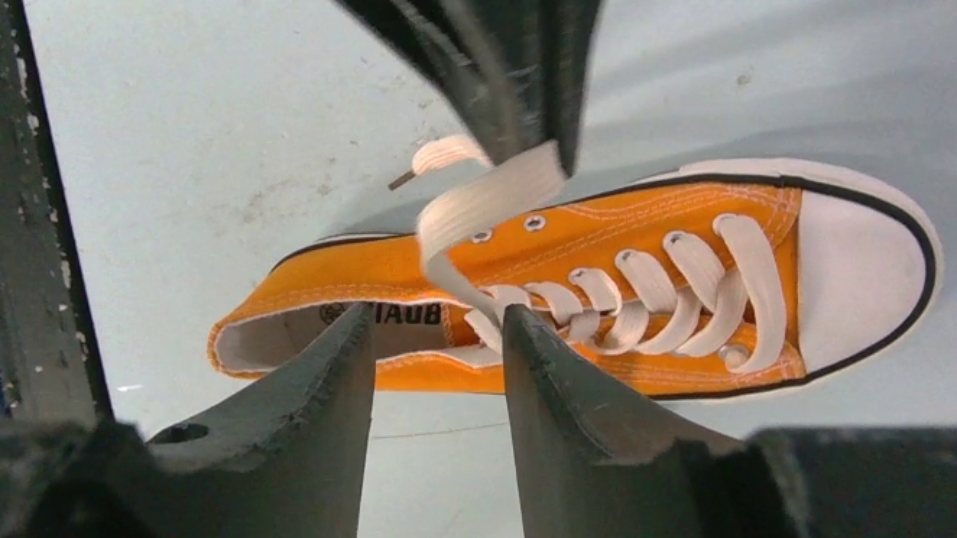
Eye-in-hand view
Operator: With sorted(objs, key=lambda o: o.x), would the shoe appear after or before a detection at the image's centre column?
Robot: After.
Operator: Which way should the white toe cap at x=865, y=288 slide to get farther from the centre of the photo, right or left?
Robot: Right.
